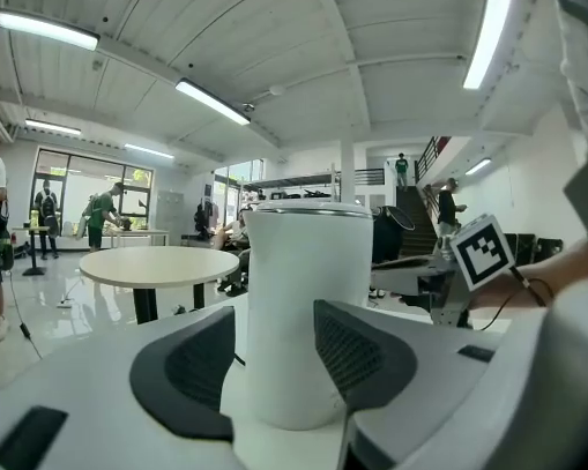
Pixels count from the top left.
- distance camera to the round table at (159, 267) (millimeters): 696
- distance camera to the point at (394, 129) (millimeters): 2415
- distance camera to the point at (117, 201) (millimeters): 3131
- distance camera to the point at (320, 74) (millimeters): 1557
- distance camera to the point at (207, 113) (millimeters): 2217
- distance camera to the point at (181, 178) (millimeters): 4419
